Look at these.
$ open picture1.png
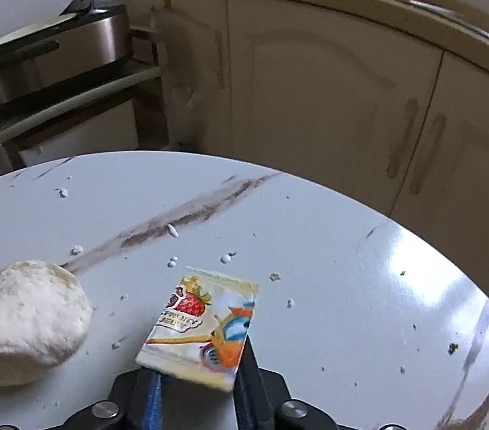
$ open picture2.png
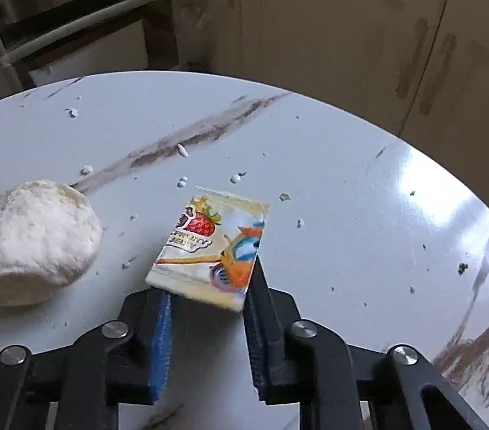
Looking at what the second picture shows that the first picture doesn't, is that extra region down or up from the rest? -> Down
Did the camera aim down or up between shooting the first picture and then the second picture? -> Down
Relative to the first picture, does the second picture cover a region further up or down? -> Down
